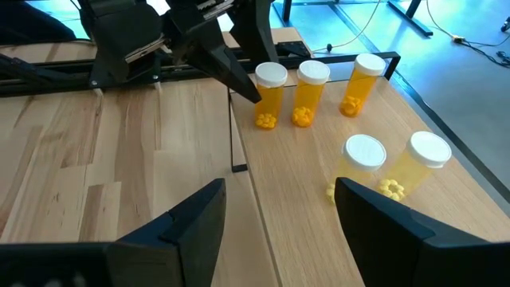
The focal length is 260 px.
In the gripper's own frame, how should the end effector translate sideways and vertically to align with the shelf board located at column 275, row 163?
Right by 2 mm, down by 41 mm.

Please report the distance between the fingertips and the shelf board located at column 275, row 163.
Around 120 mm.

